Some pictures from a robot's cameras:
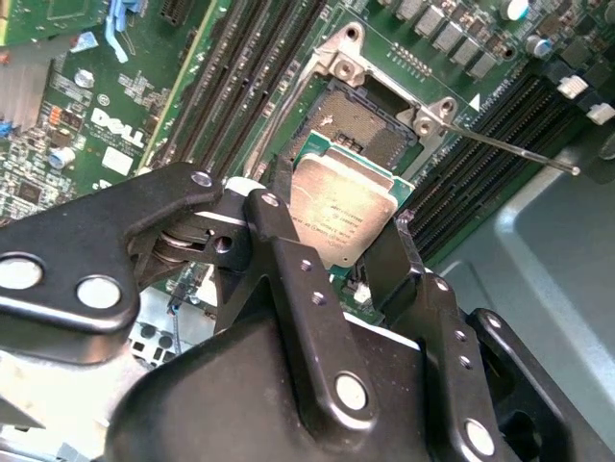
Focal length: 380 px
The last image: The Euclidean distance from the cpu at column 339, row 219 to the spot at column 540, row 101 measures 4.4 in.
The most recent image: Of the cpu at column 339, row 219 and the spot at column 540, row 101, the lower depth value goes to the cpu at column 339, row 219.
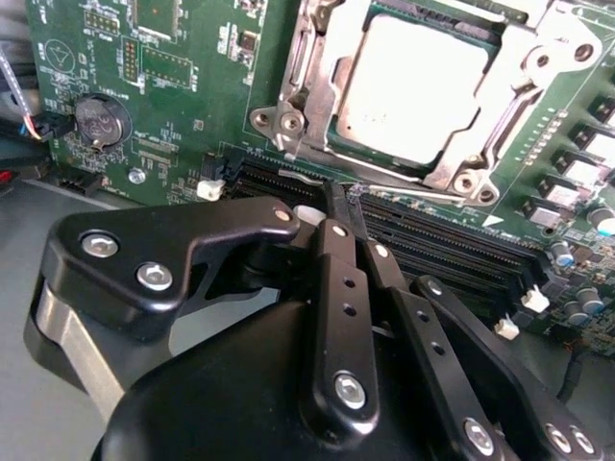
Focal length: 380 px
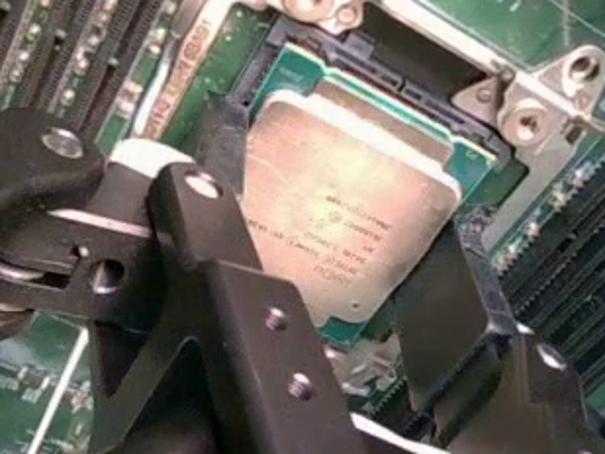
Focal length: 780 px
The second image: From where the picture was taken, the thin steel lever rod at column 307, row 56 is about 5.0 in away.
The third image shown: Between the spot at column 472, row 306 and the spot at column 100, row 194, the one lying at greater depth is the spot at column 472, row 306.
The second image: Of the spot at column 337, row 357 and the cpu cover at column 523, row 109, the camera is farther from the cpu cover at column 523, row 109.
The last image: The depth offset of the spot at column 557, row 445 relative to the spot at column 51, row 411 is -3.8 in.
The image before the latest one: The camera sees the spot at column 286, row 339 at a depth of 3.0 in.
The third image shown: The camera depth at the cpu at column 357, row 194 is 5.7 in.
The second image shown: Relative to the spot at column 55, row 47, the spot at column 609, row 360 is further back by 1.8 in.
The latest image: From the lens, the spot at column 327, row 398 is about 3.0 in away.
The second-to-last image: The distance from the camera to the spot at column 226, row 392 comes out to 2.4 in.
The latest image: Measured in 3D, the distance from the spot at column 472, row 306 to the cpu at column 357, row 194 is 1.2 in.
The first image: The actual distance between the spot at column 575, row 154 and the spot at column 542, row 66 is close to 2.2 in.
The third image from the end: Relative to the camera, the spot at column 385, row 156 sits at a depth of 7.5 in.
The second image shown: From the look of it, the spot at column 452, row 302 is 4.4 in from the camera.
